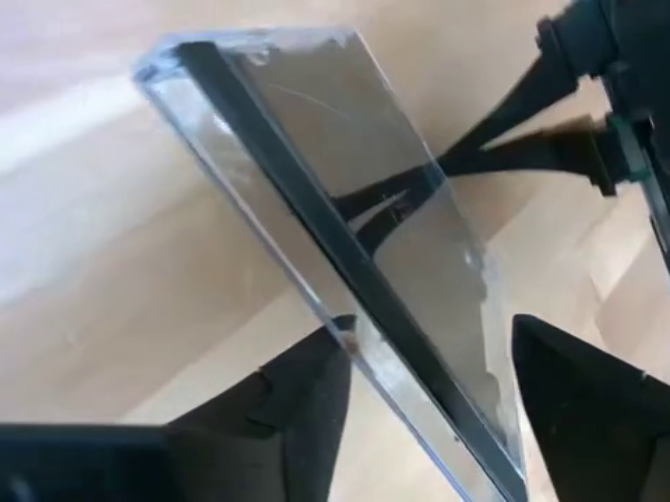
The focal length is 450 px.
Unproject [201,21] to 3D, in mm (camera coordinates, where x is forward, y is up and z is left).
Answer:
(170, 84, 48)

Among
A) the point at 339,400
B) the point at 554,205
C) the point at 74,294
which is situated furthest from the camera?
the point at 554,205

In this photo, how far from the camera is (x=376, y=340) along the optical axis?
0.098 m

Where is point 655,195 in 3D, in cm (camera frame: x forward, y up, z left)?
(17.1, 2.2, -13.0)

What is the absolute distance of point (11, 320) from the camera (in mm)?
138

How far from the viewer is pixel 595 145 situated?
0.577ft

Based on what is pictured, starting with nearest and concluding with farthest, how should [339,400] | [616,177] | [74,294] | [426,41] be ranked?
1. [339,400]
2. [74,294]
3. [616,177]
4. [426,41]

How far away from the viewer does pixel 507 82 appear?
253mm

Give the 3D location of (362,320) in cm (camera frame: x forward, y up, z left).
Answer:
(9.6, -1.5, -0.6)

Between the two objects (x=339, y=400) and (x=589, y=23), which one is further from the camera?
(x=589, y=23)

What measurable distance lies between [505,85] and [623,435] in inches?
9.29

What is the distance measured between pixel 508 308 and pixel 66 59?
22.3cm

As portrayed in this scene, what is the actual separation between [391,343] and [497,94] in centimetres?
20.1

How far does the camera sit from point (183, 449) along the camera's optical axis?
0.038 metres

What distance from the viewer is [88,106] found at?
15.1 cm

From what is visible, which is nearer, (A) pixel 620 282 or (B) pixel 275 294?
(B) pixel 275 294

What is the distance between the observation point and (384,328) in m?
0.098

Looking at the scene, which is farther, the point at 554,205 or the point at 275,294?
the point at 554,205

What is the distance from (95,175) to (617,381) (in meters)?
0.154

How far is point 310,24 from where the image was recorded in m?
0.194

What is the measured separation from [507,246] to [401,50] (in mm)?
117

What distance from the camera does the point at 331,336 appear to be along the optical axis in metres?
0.092
